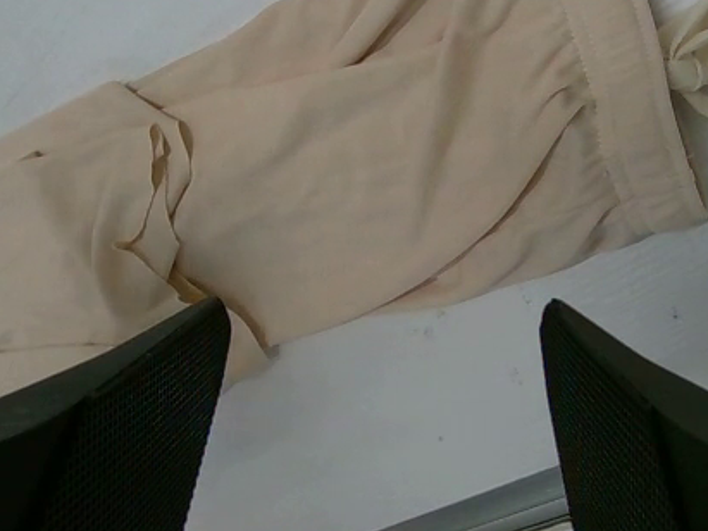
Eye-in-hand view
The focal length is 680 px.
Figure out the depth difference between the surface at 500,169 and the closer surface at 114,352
206 mm
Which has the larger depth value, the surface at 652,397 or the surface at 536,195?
The surface at 536,195
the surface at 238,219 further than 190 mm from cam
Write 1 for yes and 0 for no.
1
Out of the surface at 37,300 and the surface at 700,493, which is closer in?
The surface at 700,493
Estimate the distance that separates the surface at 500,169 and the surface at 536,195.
21 mm
